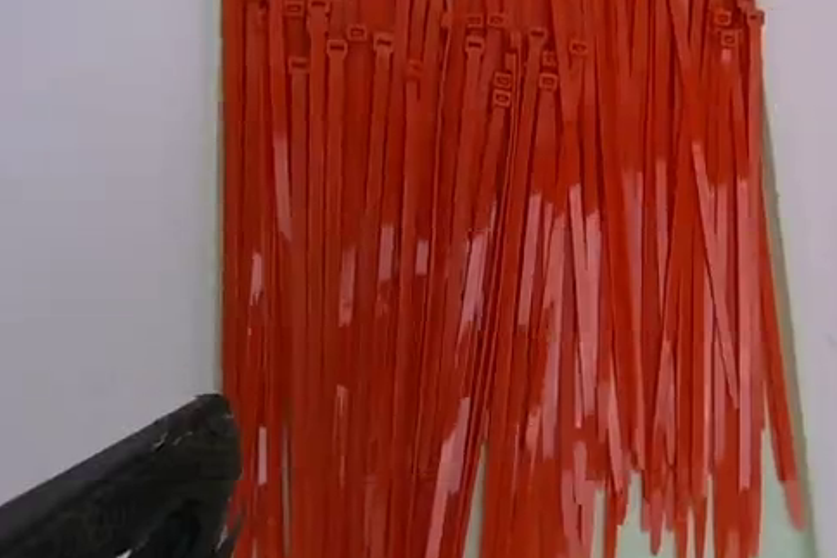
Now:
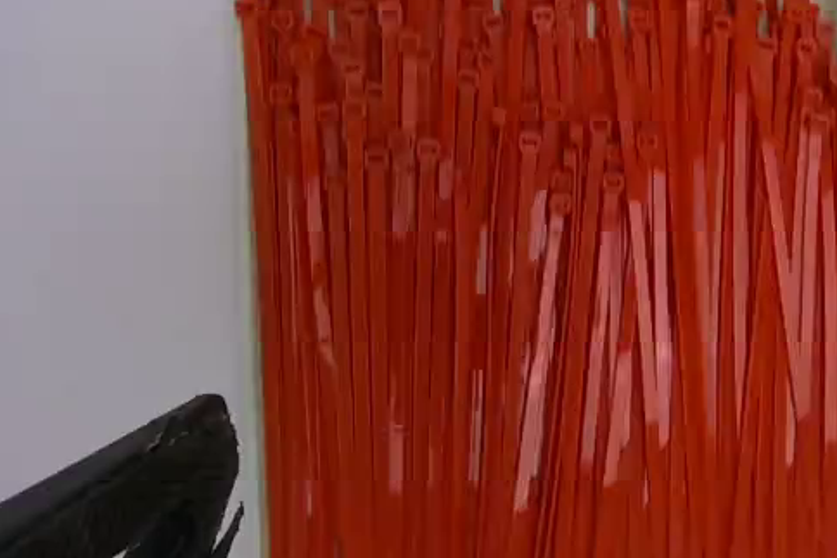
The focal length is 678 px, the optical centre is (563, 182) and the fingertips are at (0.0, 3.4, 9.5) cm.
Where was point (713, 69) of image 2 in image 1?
out of view
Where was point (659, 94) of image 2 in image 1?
[590, 10]
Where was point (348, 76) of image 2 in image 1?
out of view
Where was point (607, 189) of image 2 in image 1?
[543, 87]
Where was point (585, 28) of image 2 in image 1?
out of view
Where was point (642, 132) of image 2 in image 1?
[575, 40]
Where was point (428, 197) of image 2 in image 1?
[382, 84]
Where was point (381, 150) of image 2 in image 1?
[341, 41]
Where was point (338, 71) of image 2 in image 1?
out of view
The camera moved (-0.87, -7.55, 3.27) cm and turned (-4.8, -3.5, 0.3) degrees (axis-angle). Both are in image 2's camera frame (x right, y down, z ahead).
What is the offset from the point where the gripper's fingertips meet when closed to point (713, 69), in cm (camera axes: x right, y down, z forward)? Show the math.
In image 1: out of view, so can't triangulate
Depth by eye ≈ 29.4 cm
Right of the camera = (x − centre x) × depth ÷ focal length = (713 − 563) × 29.4 ÷ 678 = 6.5 cm
Down from the camera = (y − centre y) × depth ÷ focal length = (69 − 182) × 29.4 ÷ 678 = -4.9 cm
From the fingertips = (right, down, depth) − fingertips = (6.5, -4.9, 29.4) − (0.0, 3.4, 9.5) = (6.5, -8.3, 19.9) cm
Would closing now pinch that exact spot? no
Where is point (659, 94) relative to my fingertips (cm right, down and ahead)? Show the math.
In image 1: (590, 10)
Lens distortion: small
With the camera's turn undone = (590, 10) rotated by (4.8, 3.5, -0.3) degrees = (632, -53)
Parallax in y = -53 − 94 = -147 px
Pixels from centre = -53 − 182 = -235 px
Depth = (focal length × move down − pixels from centre × move ahead) ÷ parallax = (678 × (-7.55) − (-235) × 3.27) ÷ (-147) = (-5118.9 − (-768.45)) ÷ (-147) = -4350.45 ÷ (-147) = 29.6 cm
Right of the camera = (x − centre x) × depth ÷ focal length = (659 − 563) × 29.6 ÷ 678 = 4.2 cm
Down from the camera = (y − centre y) × depth ÷ focal length = (94 − 182) × 29.6 ÷ 678 = -3.8 cm
From the fingertips = (right, down, depth) − fingertips = (4.2, -3.8, 29.6) − (0.0, 3.4, 9.5) = (4.2, -7.2, 20.1) cm
Would closing now pinch that exact spot? no
